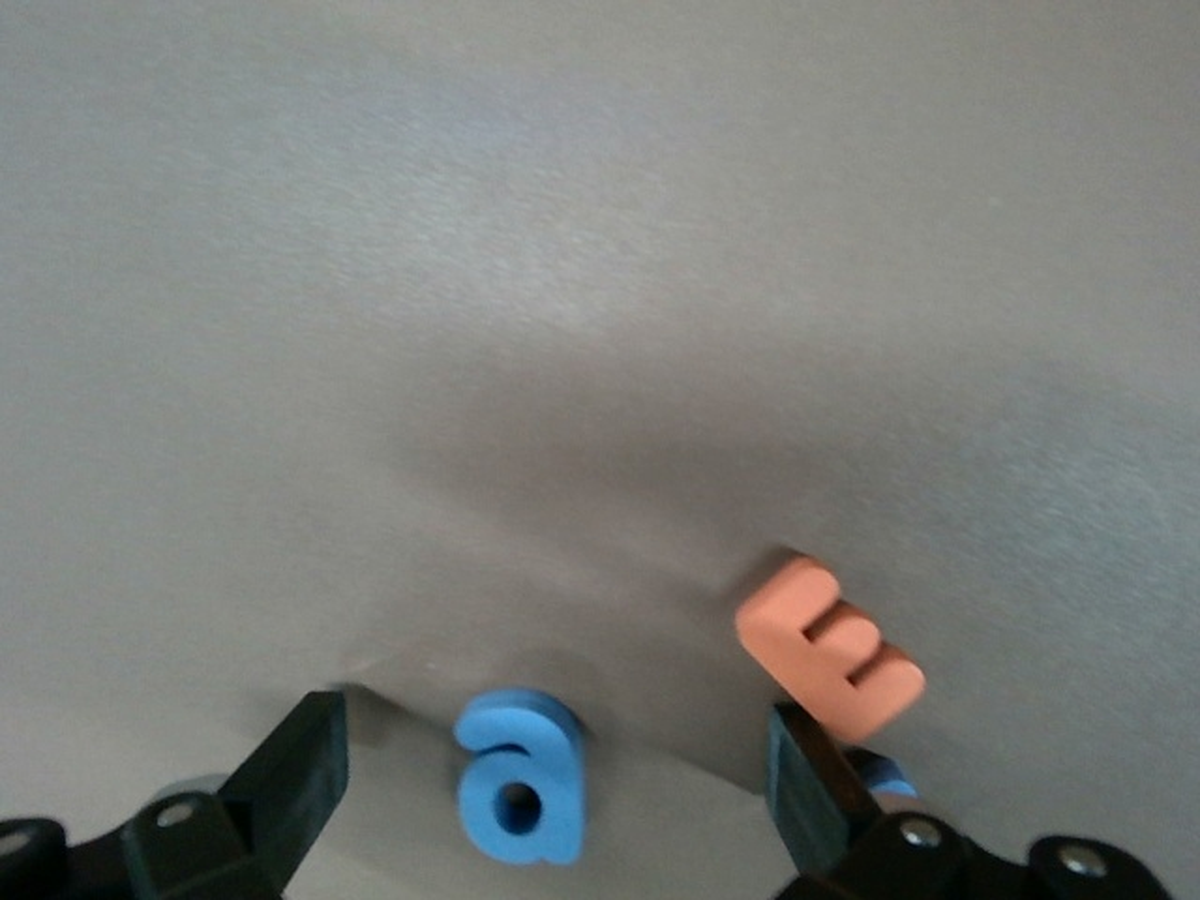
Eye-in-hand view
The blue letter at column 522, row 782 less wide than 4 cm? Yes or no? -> Yes
